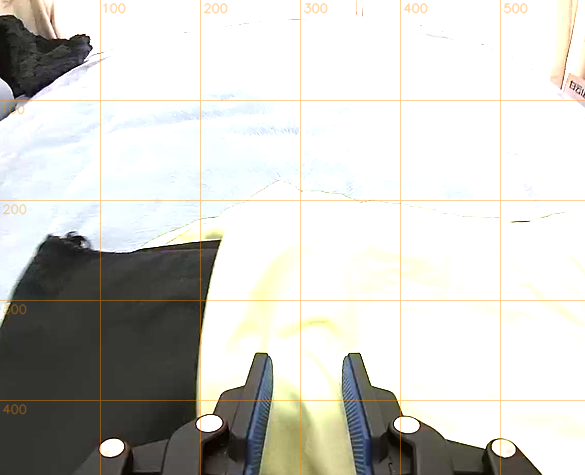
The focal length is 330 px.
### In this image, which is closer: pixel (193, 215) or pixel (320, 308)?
pixel (320, 308)

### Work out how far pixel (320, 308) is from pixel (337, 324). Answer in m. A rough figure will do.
about 0.01 m

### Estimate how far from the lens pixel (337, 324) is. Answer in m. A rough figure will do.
about 0.13 m

